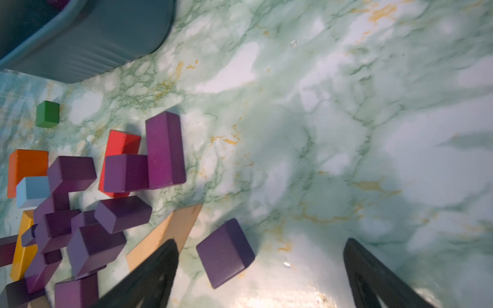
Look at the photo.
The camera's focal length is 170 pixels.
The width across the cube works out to 34 mm.
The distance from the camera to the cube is 111 mm.
